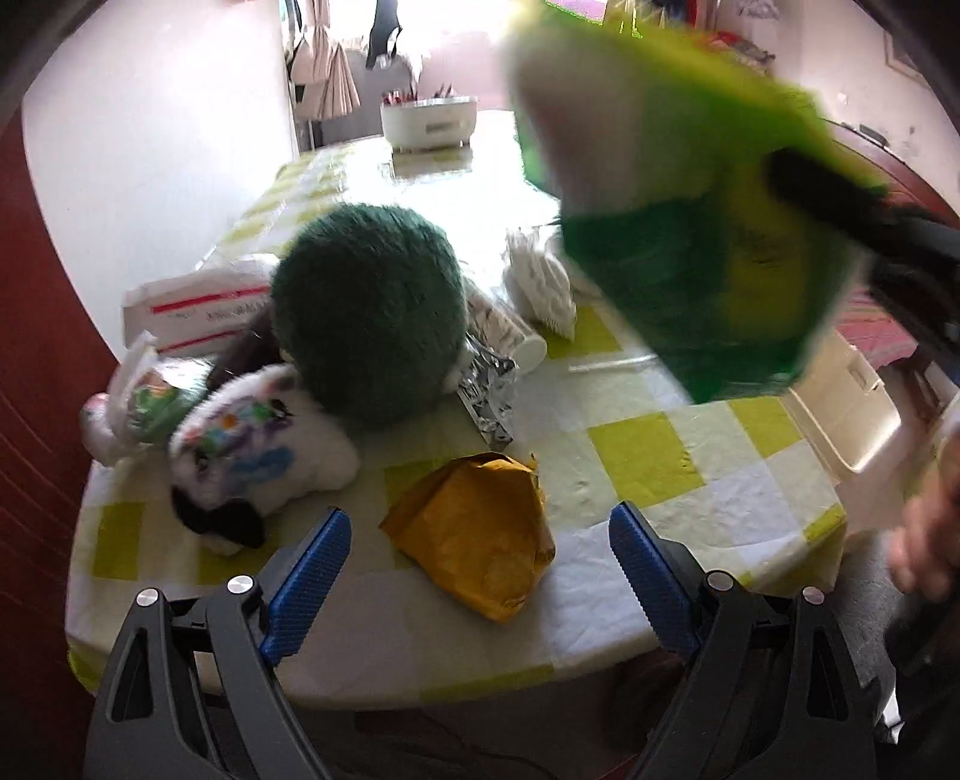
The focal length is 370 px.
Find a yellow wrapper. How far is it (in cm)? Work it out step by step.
Position in the image: (480, 534)
Edges: (430, 472), (543, 575)
Apparent size = sqrt((543 - 430)**2 + (575 - 472)**2) = 153 px
Actual size ~ 6.4 cm
Distance = focal length * actual size / apparent size = 370 * 6.4 / 153 = 15.5 cm
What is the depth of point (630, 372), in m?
0.235
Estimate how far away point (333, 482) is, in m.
0.167
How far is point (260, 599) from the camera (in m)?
0.066
